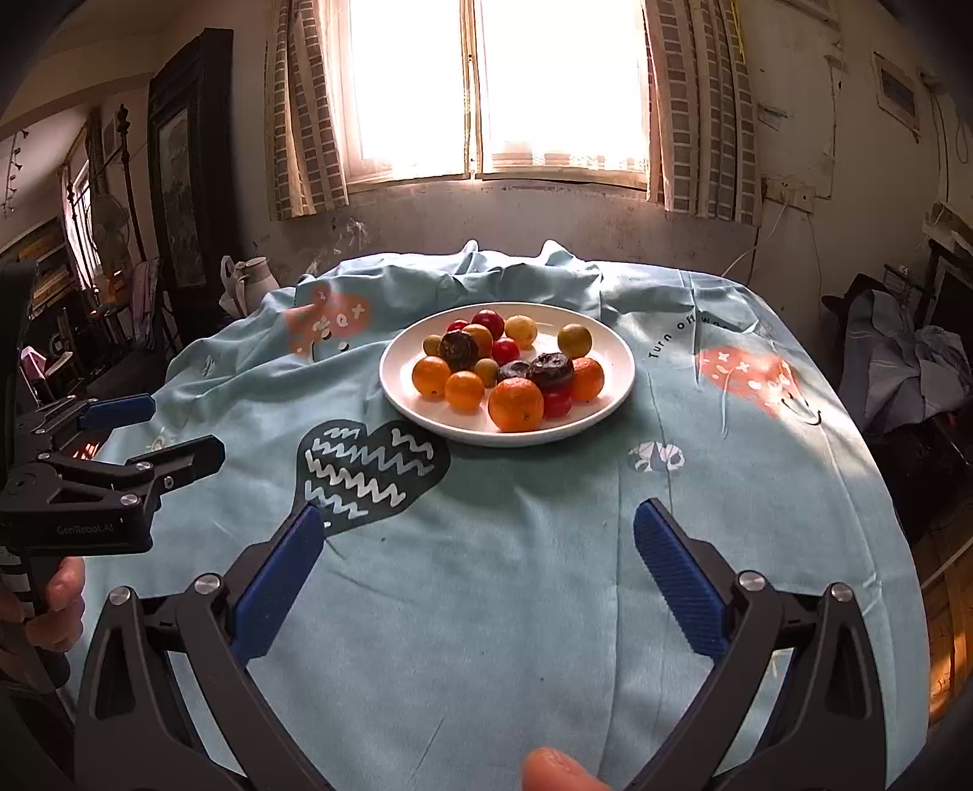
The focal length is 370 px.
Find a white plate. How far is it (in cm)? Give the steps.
Pixel: (390, 375)
Endpoints: (379, 374), (633, 374)
Size in the image = 633 - 379 = 254 px
Real size ≈ 24.4 cm
Distance = focal length * real size / size in the image = 370 * 24.4 / 254 = 35.5 cm
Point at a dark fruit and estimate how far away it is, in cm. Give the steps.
Pixel: (457, 347)
Endpoints: (439, 353), (476, 347)
Size in the image = sqrt((476 - 439)^2 + (353 - 347)^2) = 37 px
Real size ≈ 3.9 cm
Distance = focal length * real size / size in the image = 370 * 3.9 / 37 = 39.0 cm
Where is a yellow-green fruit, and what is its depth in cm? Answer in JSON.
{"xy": [572, 339], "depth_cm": 38.9}
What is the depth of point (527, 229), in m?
1.090
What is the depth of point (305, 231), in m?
1.276
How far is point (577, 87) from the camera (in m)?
0.783
